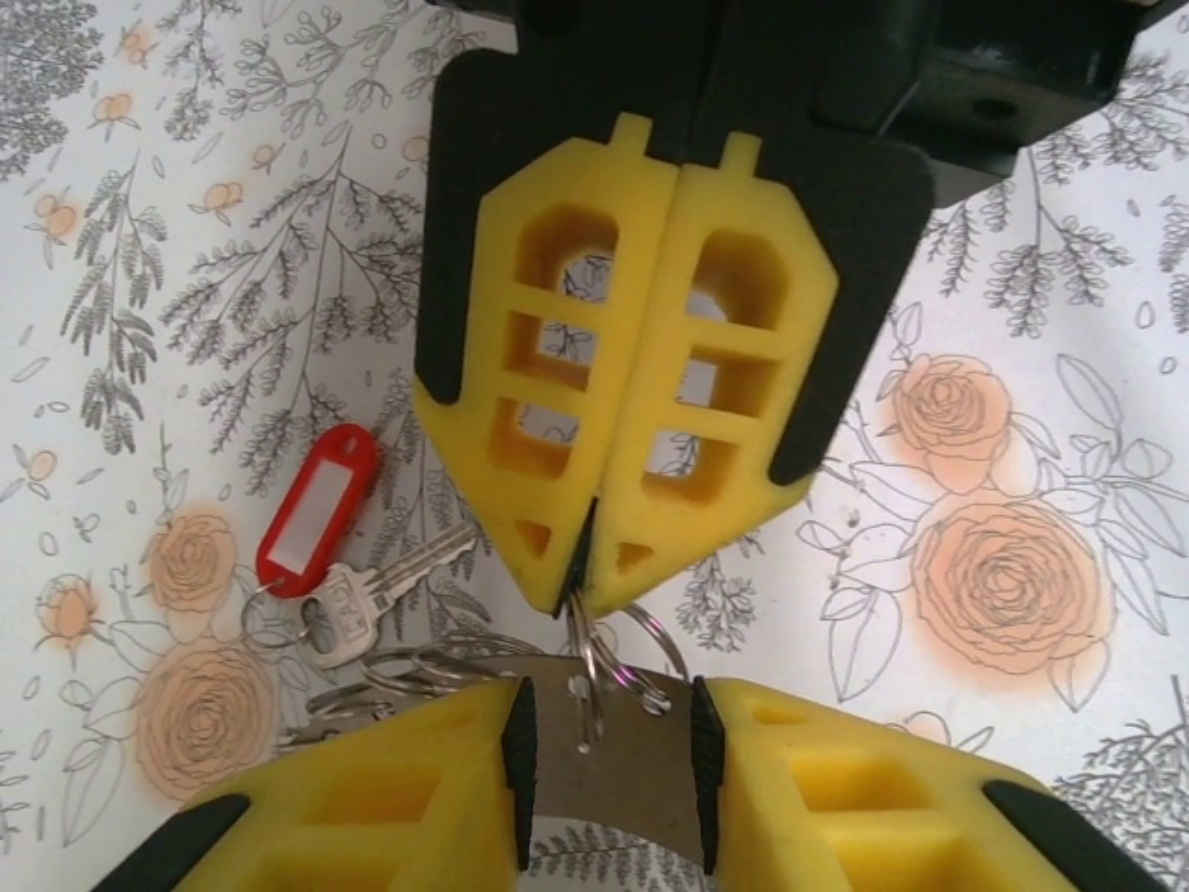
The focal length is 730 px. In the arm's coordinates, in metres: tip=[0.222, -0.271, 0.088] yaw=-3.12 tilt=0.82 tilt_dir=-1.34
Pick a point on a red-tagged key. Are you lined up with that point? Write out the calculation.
Red-tagged key: pixel (327, 491)
Where the gripper would land if lowered straight down: (634, 710)
Error right in the image ≈ -0.091 m
Error up in the image ≈ 0.054 m
Image right, in the arm's axes = (cos(yaw), sin(yaw)) = (cos(-3.12), sin(-3.12)) = (-1.000, -0.022)
Image up, in the arm's axes = (-sin(yaw), cos(yaw)) = (0.022, -1.000)
Move = error right · image right + error up · image up = -0.091 · (-1.000, -0.022) + 0.054 · (0.022, -1.000) = (0.092, -0.052) m
New position = tip + move = (0.222, -0.271) + (0.092, -0.052) = (0.314, -0.323) m
Length of the move = √(0.092² + (-0.052)²) = 0.106 m
Lined up (within 0.02 m)? 0.106 ≥ 0.02, so no
